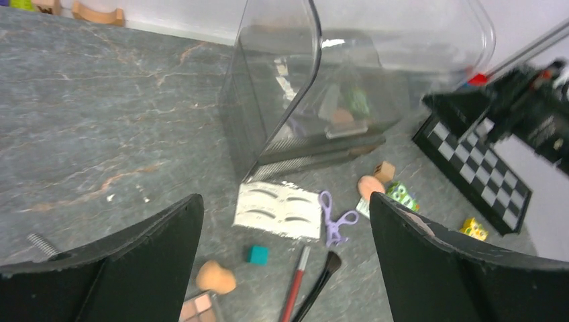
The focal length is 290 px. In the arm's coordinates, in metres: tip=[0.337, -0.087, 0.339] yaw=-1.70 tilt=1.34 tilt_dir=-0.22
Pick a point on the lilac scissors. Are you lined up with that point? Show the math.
Lilac scissors: at (335, 239)
Going straight down, the gripper lands at: (213, 262)
Gap right in the image ≈ 0.211 m
Gap up in the image ≈ 0.048 m
Image right, in the arm's axes = (cos(yaw), sin(yaw)) = (cos(-1.70), sin(-1.70)) = (-0.129, -0.992)
Image up, in the arm's axes = (-sin(yaw), cos(yaw)) = (0.992, -0.129)
Move = gap right × image right + gap up × image up = 0.211 × (-0.129, -0.992) + 0.048 × (0.992, -0.129) = (0.020, -0.216) m
Goal = tip + move = (0.337, -0.087) + (0.020, -0.216) = (0.357, -0.303) m
Distance to move = √(0.020² + (-0.216)²) = 0.217 m
Lined up (within 0.02 m)? 0.217 ≥ 0.02, so no
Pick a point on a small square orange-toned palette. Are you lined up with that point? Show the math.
Small square orange-toned palette: at (200, 308)
Going straight down, the gripper lands at: (213, 262)
Gap right in the image ≈ -0.009 m
Gap up in the image ≈ -0.059 m
Image right, in the arm's axes = (cos(yaw), sin(yaw)) = (cos(-1.70), sin(-1.70)) = (-0.129, -0.992)
Image up, in the arm's axes = (-sin(yaw), cos(yaw)) = (0.992, -0.129)
Move = gap right × image right + gap up × image up = -0.009 × (-0.129, -0.992) + (-0.059) × (0.992, -0.129) = (-0.057, 0.017) m
Goal = tip + move = (0.337, -0.087) + (-0.057, 0.017) = (0.280, -0.070) m
Distance to move = √((-0.057)² + 0.017²) = 0.059 m
Lined up (within 0.02 m)? 0.059 ≥ 0.02, so no
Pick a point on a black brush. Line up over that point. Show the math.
Black brush: at (333, 259)
Going straight down, the gripper lands at: (213, 262)
Gap right in the image ≈ 0.200 m
Gap up in the image ≈ 0.013 m
Image right, in the arm's axes = (cos(yaw), sin(yaw)) = (cos(-1.70), sin(-1.70)) = (-0.129, -0.992)
Image up, in the arm's axes = (-sin(yaw), cos(yaw)) = (0.992, -0.129)
Move = gap right × image right + gap up × image up = 0.200 × (-0.129, -0.992) + 0.013 × (0.992, -0.129) = (-0.013, -0.200) m
Goal = tip + move = (0.337, -0.087) + (-0.013, -0.200) = (0.324, -0.287) m
Distance to move = √((-0.013)² + (-0.200)²) = 0.200 m
Lined up already (within 0.02 m)? 0.200 ≥ 0.02, so no
